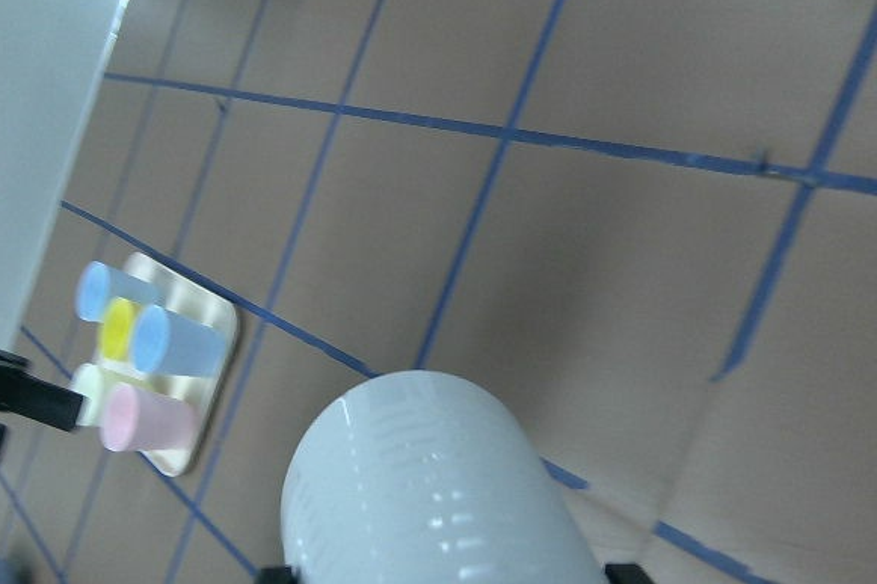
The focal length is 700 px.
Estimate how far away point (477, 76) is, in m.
0.64
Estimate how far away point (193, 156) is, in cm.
96.8
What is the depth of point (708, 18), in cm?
49.7
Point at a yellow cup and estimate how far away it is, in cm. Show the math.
Location: (120, 314)
Edges: (108, 358), (124, 298)
Apparent size = √((124 - 108)² + (358 - 298)²) = 62 px
Actual size ≈ 7.4 cm
Distance = focal length × actual size / apparent size = 700 × 7.4 / 62 = 83.5 cm
